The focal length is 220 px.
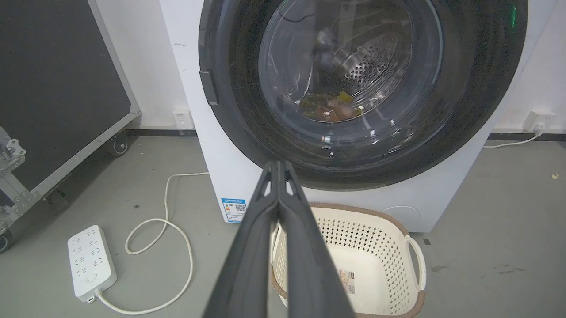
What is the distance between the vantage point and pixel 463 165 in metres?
0.463

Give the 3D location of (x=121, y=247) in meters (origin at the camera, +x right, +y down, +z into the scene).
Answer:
(-0.510, 0.294, 0.667)

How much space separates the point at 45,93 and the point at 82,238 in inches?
19.57

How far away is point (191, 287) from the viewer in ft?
1.831

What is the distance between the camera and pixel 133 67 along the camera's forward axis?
986mm

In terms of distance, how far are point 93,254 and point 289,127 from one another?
0.698 metres

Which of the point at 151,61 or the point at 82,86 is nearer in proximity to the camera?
the point at 82,86

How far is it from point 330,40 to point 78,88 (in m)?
0.959

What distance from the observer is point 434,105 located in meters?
0.363

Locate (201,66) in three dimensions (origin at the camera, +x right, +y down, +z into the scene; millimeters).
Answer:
(-139, -152, 369)

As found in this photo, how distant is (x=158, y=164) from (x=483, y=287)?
48.54 inches

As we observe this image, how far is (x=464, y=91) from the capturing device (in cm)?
33.6

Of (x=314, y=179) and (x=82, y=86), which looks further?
(x=82, y=86)

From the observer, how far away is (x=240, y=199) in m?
0.605

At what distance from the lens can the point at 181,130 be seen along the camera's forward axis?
3.836 ft

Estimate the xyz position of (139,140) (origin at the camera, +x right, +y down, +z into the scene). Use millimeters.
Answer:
(-799, -79, 1199)

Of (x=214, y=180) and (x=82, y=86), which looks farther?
(x=82, y=86)

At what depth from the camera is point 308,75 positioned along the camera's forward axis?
42.3 centimetres

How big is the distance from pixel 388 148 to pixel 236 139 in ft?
0.995

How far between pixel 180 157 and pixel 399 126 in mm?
954

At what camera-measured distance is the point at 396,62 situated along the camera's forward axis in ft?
1.266

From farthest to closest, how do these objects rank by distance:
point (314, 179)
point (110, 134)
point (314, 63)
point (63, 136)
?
1. point (110, 134)
2. point (63, 136)
3. point (314, 179)
4. point (314, 63)

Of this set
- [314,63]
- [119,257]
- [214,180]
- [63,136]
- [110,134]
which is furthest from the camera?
[110,134]
